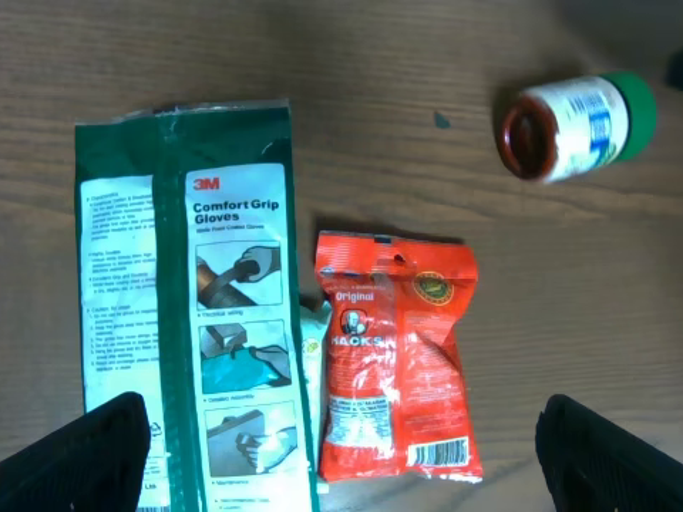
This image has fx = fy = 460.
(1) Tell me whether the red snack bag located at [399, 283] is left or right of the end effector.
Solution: right
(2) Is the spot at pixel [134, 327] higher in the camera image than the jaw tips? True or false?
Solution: true
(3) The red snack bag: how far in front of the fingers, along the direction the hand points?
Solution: 19.2 cm
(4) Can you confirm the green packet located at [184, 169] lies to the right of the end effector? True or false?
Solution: false
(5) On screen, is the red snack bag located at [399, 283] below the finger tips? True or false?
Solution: false
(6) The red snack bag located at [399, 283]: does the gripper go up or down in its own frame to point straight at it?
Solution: down
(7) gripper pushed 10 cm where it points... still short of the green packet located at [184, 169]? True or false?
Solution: true
